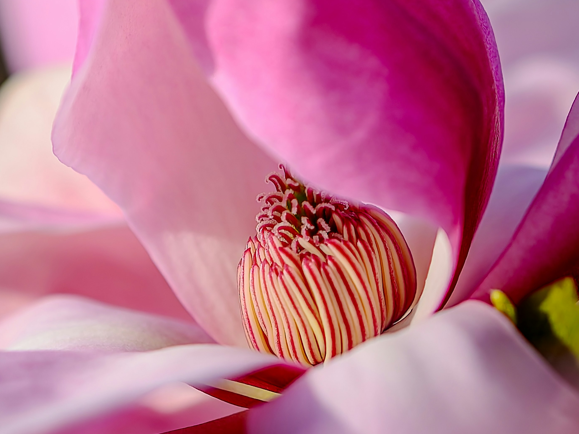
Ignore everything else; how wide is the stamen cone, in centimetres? 2.2 cm.
